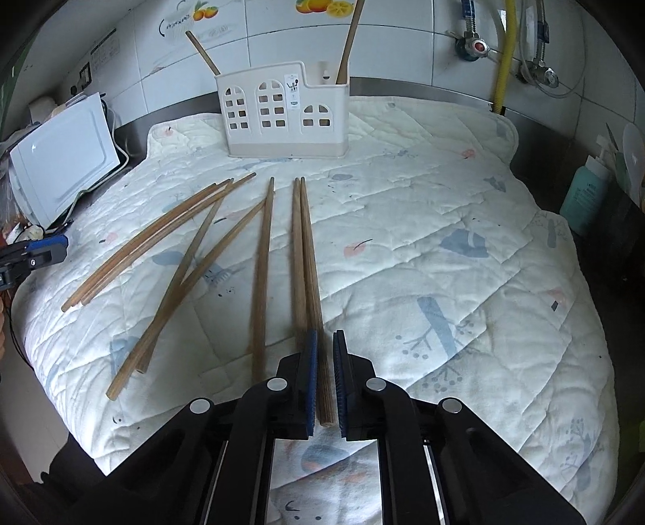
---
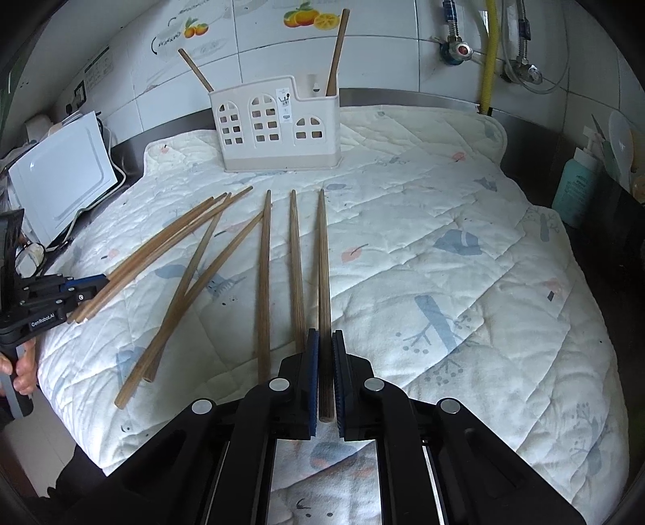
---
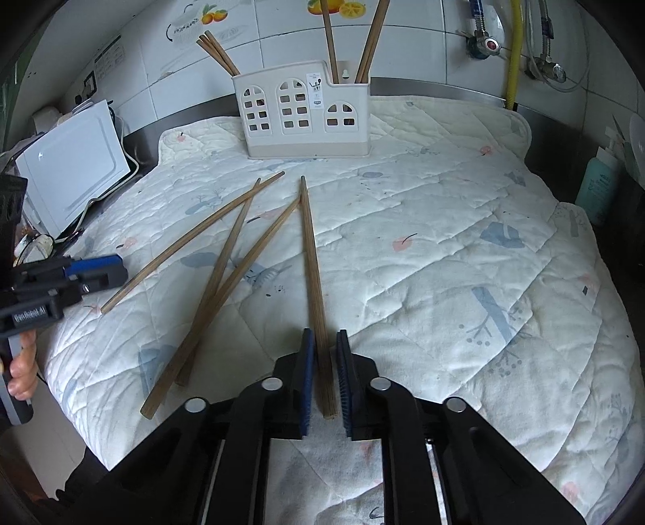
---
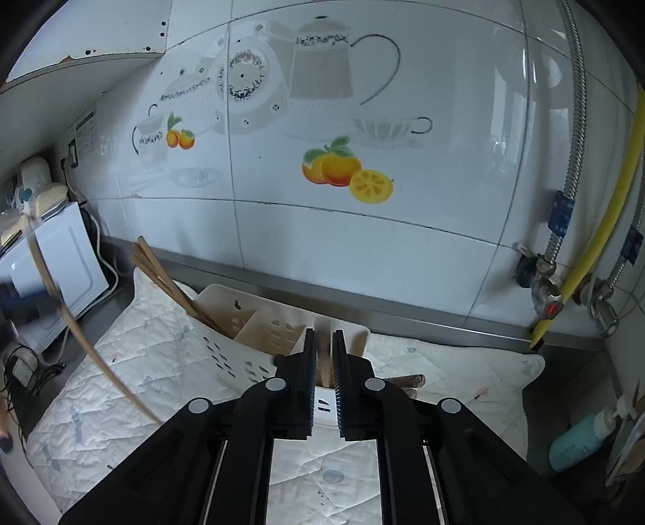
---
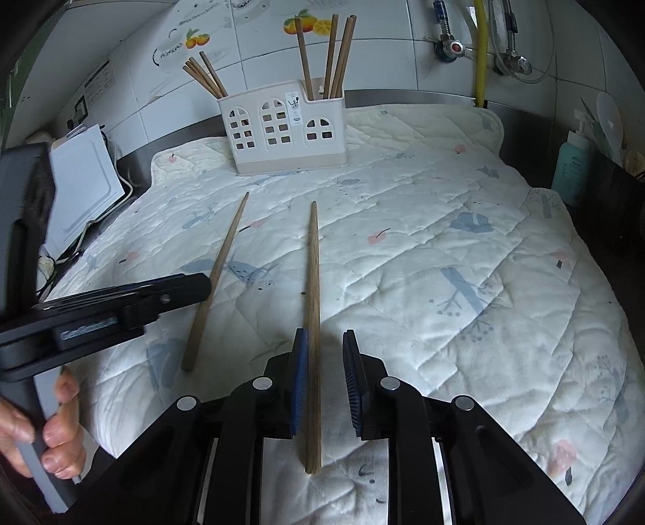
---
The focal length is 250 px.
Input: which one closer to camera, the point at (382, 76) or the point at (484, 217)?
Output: Closer: the point at (484, 217)
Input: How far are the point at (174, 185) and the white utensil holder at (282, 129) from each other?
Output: Estimated: 28.0 centimetres.
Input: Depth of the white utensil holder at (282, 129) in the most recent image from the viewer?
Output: Depth: 31.4 centimetres.
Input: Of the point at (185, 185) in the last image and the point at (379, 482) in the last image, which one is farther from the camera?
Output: The point at (185, 185) in the last image is deeper.
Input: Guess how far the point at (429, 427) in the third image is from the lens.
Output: It's roughly 6.3 centimetres from the lens.
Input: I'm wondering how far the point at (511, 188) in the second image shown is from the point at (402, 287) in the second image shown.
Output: Somewhere around 29.2 centimetres.
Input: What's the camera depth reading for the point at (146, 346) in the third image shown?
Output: That's 13.3 centimetres.
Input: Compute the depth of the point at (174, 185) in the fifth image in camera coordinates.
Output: Close to 43.0 centimetres.
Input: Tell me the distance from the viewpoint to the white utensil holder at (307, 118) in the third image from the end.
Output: Estimated at 28.4 centimetres.
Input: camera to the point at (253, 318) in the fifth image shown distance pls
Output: I'd say 15.7 centimetres.
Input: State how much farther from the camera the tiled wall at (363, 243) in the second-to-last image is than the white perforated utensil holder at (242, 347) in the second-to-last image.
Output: Looks like 6.5 centimetres.
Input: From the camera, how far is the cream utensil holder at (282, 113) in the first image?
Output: 27.9 centimetres.
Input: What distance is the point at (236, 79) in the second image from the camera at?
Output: 35.6 centimetres from the camera.
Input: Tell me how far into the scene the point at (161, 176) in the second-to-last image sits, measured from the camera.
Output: Somewhere near 31.9 centimetres.
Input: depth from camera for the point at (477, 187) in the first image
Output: Around 25.7 centimetres.
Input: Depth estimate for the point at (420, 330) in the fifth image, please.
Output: Somewhere near 13.3 centimetres.
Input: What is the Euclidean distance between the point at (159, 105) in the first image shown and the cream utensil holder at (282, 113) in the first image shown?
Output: Around 42.7 centimetres.
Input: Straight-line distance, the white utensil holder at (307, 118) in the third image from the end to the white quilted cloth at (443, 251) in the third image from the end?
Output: That's roughly 25.0 centimetres.
